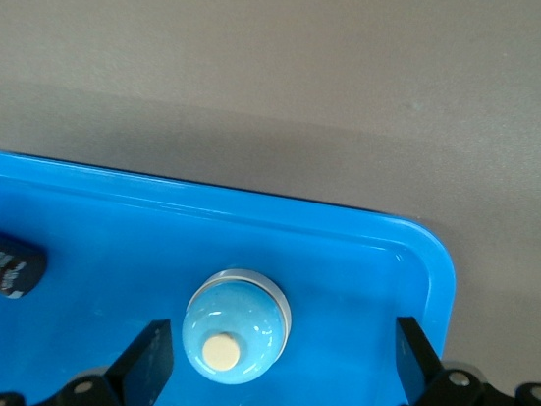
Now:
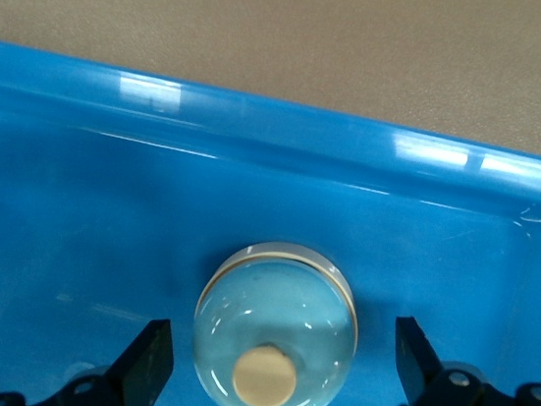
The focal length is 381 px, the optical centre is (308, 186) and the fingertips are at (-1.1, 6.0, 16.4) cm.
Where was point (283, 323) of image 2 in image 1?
[233, 320]
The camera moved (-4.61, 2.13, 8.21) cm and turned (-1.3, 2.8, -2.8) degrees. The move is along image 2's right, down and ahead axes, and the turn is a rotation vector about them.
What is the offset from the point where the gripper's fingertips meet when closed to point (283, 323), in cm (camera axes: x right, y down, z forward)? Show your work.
In image 1: (233, 320)
Lens distortion: small
Without the rotation = (233, 320) rotated by (1.3, -2.8, 2.8) degrees = (208, 308)
Disparity in x = 208 − 283 = -75 px
Pixels from centre = 208 − 308 = -100 px
Depth = (focal length × move right − pixels from centre × move ahead) ÷ disparity = (381 × (-4.61) − (-100) × 8.21) ÷ (-75) = (-1756.41 − (-821)) ÷ (-75) = -935.41 ÷ (-75) = 12.5 cm
Right of the camera = (x − centre x) × depth ÷ focal length = (283 − 308) × 12.5 ÷ 381 = -0.8 cm
Down from the camera = (y − centre y) × depth ÷ focal length = (323 − 186) × 12.5 ÷ 381 = 4.5 cm
Offset = (right, down, depth) − fingertips = (-0.8, 4.5, 12.5) − (-1.1, 6.0, 16.4) = (0.3, -1.5, -3.9) cm
Is that point where the fingertips would close? no
